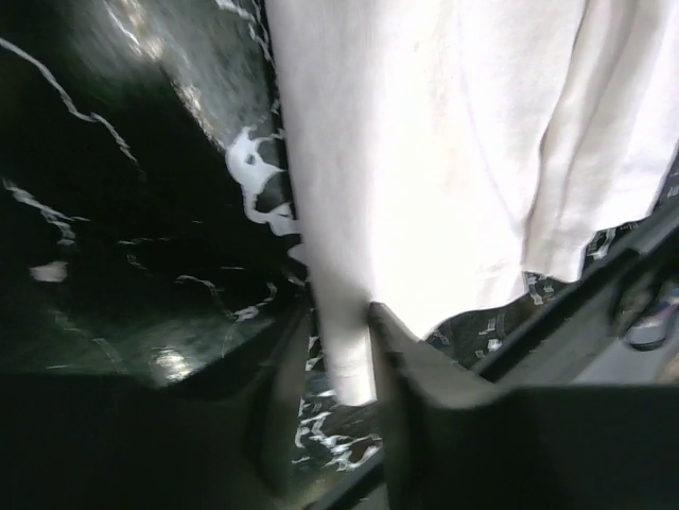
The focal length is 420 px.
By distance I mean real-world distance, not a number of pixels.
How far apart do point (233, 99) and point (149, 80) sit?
2.0cm

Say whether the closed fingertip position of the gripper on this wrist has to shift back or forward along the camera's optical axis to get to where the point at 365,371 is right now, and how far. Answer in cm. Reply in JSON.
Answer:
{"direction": "forward", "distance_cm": 2.9}

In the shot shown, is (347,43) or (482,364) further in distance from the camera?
(482,364)

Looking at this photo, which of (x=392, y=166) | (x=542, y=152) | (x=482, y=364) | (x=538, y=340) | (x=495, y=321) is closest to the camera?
(x=392, y=166)

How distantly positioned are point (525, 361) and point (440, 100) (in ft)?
0.758

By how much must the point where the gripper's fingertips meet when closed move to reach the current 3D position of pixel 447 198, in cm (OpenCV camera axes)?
(4.4, -4.3, 1.5)

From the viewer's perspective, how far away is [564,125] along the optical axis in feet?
0.592

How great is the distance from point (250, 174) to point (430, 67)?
0.066 metres

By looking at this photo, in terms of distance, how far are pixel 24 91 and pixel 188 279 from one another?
59mm

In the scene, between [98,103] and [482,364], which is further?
[482,364]

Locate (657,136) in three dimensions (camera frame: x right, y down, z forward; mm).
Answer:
(171, -66, 221)

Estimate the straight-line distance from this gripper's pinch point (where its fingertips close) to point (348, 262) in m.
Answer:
0.018

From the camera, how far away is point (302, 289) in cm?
14.9

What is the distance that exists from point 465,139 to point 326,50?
0.068m

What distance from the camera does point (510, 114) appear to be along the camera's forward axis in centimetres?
16.1

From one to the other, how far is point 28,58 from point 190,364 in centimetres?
9.4

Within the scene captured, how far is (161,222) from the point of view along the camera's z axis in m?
0.109

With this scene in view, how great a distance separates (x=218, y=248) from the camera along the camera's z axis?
0.121 m

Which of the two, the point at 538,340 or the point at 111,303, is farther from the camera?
the point at 538,340

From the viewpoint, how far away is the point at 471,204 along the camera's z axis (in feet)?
0.568

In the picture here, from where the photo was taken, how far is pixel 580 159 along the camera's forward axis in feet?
0.637

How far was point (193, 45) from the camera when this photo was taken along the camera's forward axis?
93mm

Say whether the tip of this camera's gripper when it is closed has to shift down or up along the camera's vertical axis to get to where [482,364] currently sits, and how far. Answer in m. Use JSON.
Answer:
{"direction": "down", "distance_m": 0.052}

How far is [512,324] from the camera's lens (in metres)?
0.262

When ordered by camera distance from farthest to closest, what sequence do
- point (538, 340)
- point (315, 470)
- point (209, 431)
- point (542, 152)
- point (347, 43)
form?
1. point (538, 340)
2. point (315, 470)
3. point (542, 152)
4. point (347, 43)
5. point (209, 431)

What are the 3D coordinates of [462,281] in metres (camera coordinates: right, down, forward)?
(0.058, 0.011, 0.197)

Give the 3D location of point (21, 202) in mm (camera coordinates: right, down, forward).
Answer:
(-70, -12, 90)
